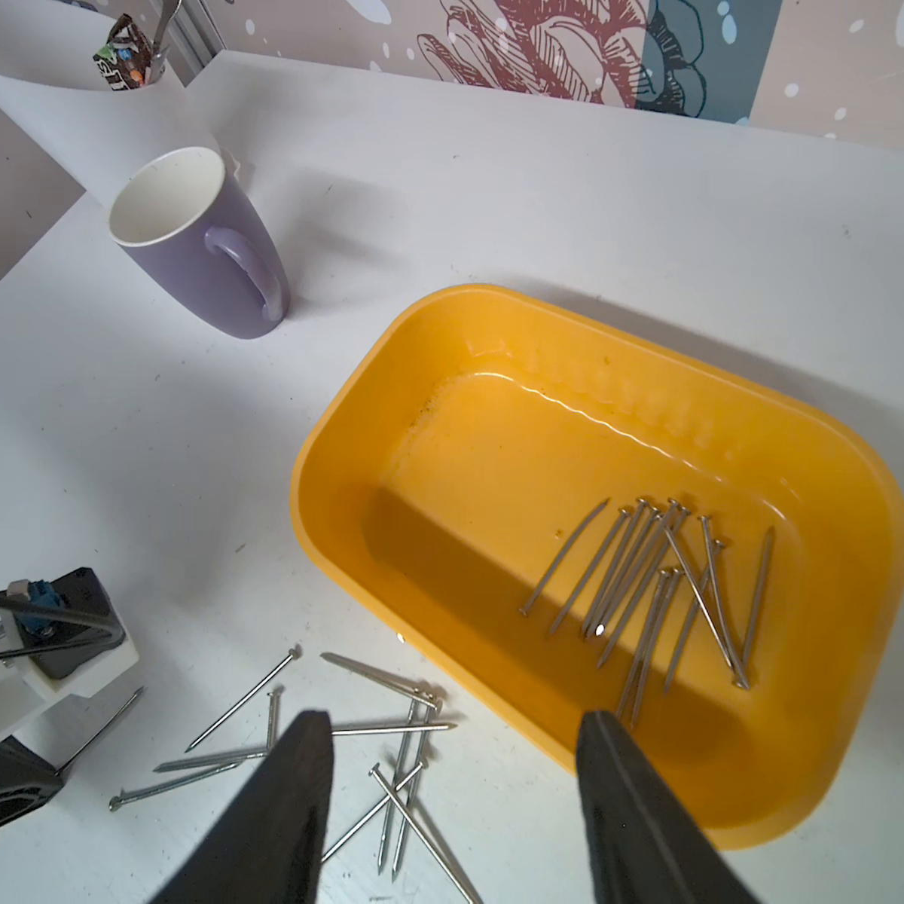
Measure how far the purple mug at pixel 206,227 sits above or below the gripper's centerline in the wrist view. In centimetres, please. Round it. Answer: Up: 6 centimetres
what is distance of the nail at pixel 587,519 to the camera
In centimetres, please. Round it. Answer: 27 centimetres
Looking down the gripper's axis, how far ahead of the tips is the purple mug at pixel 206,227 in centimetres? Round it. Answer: 26 centimetres
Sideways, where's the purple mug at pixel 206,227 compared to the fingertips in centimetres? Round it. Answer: Left: 15 centimetres
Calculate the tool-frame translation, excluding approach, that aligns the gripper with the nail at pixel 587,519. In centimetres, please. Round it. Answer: Right: 7 centimetres; down: 7 centimetres
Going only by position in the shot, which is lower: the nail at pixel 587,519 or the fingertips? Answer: The fingertips
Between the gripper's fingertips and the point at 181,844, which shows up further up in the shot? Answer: The gripper's fingertips
